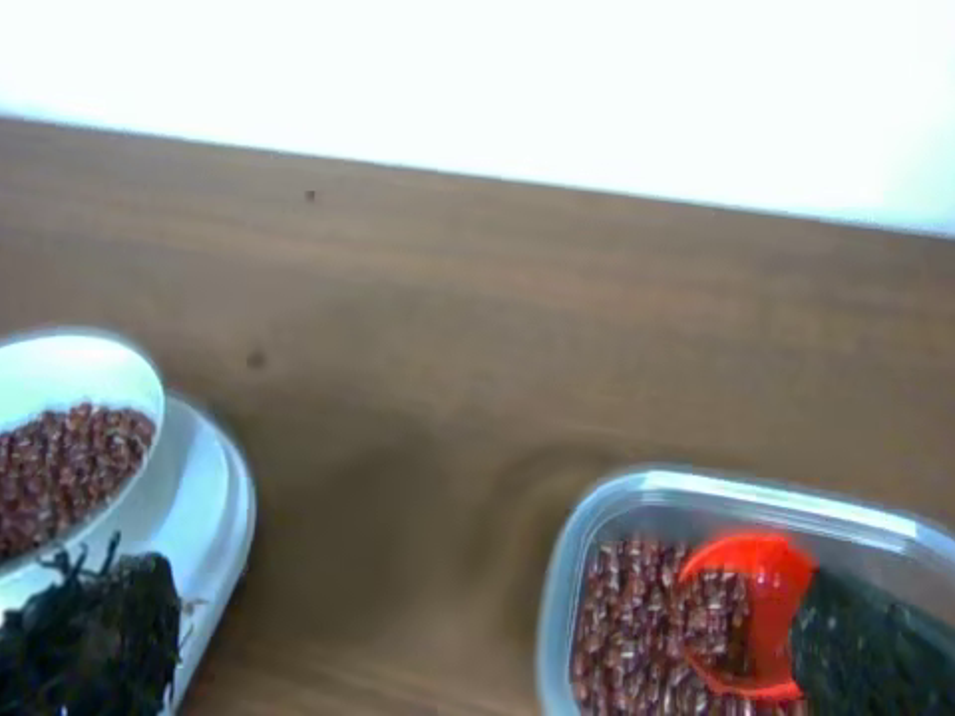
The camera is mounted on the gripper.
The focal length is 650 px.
The straight-line distance between the gripper tips and the bowl at (x=44, y=370) is 29.3cm.
The straight-line distance between the gripper tips and the red plastic scoop at (x=761, y=555) is 19.6cm.
